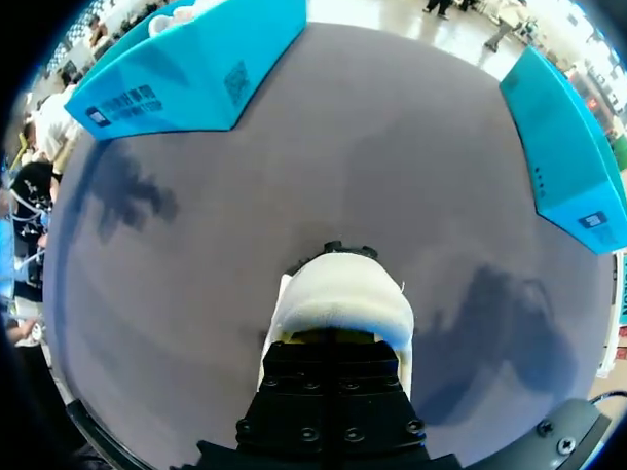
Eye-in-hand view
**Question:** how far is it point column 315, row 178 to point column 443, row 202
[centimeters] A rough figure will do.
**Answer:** I get 13 cm.

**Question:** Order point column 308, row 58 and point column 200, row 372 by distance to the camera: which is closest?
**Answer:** It looks like point column 200, row 372 is nearer.

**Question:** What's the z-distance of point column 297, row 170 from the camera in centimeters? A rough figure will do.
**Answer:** Maybe 20 cm.

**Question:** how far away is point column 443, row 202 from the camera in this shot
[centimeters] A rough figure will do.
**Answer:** Estimated at 18 cm.

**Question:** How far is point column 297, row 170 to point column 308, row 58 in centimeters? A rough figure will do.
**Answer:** Best guess: 20 cm.

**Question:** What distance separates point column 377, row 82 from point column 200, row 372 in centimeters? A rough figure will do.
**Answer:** ~39 cm

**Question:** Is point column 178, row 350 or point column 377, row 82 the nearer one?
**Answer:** Point column 178, row 350 is closest.

